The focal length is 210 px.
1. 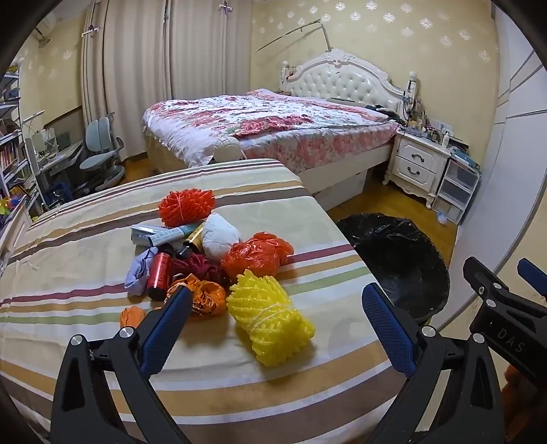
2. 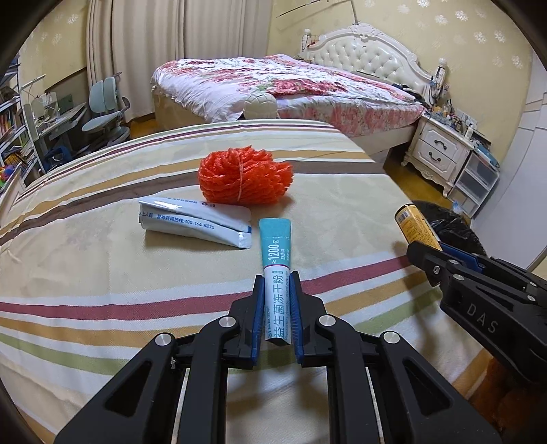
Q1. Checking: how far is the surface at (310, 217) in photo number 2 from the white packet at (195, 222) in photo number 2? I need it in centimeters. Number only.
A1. 9.8

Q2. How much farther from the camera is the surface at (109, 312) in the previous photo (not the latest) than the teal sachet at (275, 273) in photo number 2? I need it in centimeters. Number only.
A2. 4.4

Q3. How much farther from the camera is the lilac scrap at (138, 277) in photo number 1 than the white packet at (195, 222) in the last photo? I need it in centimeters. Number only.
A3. 3.7

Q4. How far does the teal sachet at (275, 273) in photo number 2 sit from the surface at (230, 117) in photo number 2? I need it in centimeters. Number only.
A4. 53.6

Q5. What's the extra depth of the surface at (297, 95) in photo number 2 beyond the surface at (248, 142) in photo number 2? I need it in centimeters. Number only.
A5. 31.1

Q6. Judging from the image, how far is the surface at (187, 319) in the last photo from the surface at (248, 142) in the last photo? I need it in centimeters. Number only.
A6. 24.1

